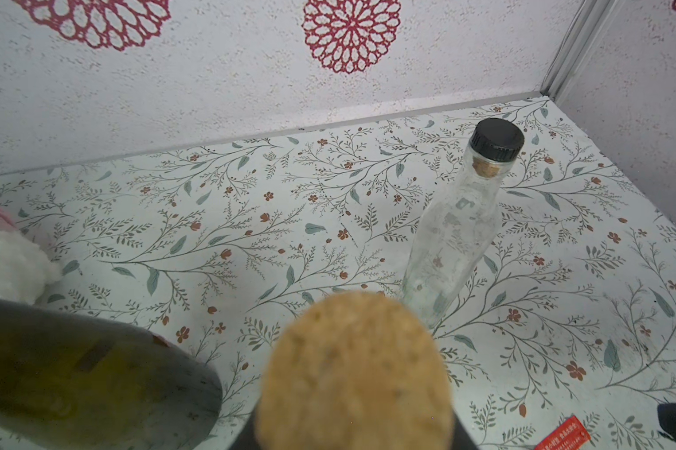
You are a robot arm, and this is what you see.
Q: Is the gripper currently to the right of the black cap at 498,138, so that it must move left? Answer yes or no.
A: No.
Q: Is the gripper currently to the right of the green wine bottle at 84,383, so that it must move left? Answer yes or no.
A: Yes.
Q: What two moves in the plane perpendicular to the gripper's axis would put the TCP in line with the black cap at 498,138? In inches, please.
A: 3.6 inches right, then 1.1 inches up.
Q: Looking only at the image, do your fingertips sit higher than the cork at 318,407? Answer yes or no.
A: Yes.
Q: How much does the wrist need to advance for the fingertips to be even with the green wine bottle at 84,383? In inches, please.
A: 1.7 inches.
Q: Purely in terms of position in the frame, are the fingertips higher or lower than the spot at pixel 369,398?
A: Higher.
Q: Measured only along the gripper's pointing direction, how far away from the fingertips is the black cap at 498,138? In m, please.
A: 0.119 metres.
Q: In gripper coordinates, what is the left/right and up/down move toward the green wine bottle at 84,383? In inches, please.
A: 6.2 inches left, then 3.4 inches down.
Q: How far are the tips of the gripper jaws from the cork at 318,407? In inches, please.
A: 1.4 inches.
